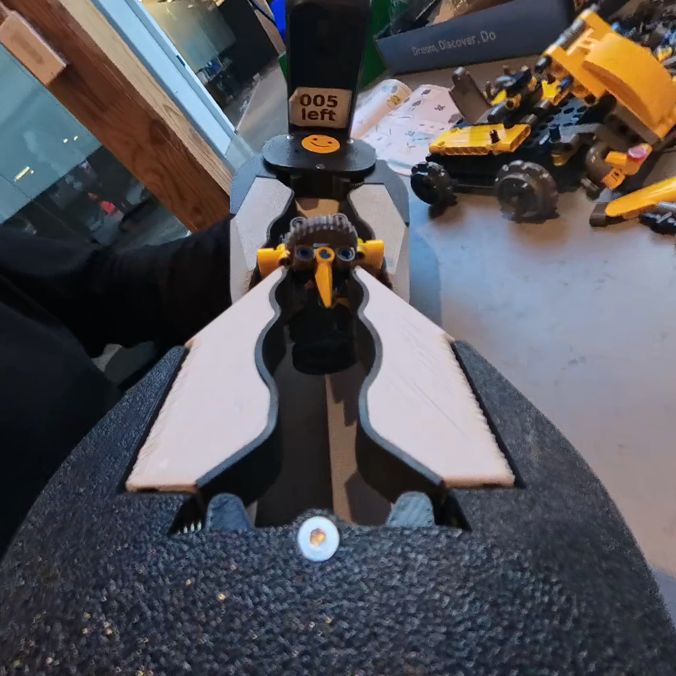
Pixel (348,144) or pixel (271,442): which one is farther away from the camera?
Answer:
pixel (348,144)
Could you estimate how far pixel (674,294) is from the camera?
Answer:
172 mm
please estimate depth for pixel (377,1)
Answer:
528 mm
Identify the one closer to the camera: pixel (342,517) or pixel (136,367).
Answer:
pixel (342,517)
